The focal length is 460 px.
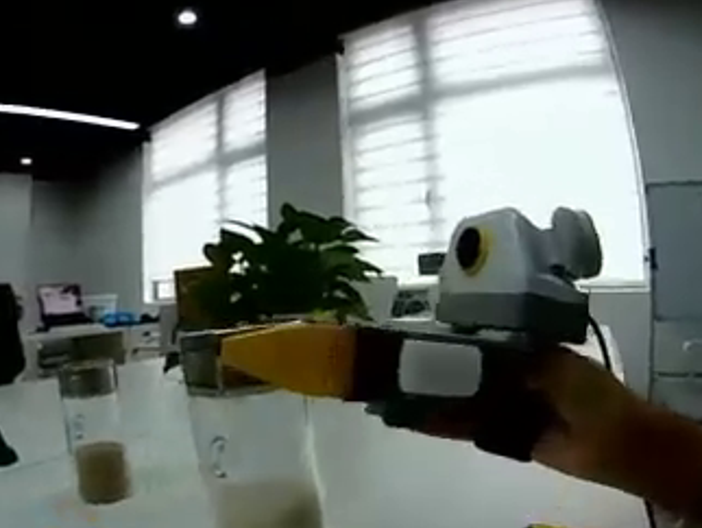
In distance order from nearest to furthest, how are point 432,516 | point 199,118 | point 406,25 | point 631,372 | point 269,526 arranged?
point 269,526
point 432,516
point 631,372
point 406,25
point 199,118

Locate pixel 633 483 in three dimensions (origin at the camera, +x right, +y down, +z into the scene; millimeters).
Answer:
(154, 109, 190)

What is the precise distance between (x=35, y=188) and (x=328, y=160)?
370.3cm

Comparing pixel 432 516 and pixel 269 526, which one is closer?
pixel 269 526

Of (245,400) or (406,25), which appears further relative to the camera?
(406,25)

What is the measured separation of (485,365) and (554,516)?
0.689 feet

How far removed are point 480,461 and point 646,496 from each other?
0.24 meters

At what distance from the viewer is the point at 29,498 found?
301mm

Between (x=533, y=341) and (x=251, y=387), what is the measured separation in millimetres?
123

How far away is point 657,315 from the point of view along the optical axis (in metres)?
1.61

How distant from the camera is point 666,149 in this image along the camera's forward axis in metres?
1.80

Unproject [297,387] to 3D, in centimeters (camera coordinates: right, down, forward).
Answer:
(-1.9, 4.3, 15.5)

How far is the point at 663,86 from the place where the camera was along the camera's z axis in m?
1.78

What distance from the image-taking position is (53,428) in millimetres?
523

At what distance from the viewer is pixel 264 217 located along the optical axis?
322.0cm

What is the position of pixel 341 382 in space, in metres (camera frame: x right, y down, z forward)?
(-0.003, 0.042, 0.159)

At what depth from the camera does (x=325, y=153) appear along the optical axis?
2.90 metres

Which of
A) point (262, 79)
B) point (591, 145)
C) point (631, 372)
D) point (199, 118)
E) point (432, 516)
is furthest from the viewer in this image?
point (199, 118)

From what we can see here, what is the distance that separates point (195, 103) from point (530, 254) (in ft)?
13.39

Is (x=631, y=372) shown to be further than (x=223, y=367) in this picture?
Yes

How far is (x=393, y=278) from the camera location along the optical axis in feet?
5.16

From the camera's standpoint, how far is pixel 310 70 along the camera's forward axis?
9.819 ft

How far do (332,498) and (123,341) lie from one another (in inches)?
112.66
